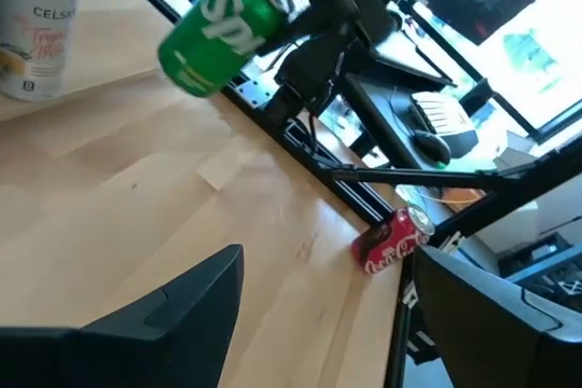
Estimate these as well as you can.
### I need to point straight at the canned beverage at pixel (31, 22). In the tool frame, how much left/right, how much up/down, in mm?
219 mm to the left and 93 mm up

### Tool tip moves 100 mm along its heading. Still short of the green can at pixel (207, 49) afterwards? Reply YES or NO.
YES

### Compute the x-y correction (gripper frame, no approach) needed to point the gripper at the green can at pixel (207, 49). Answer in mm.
83 mm to the left and 73 mm up

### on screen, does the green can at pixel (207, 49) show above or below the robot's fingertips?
above

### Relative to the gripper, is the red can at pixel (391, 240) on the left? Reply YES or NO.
NO

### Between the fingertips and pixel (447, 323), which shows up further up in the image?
the fingertips

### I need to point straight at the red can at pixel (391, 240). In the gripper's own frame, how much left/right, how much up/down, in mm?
129 mm to the right and 177 mm down

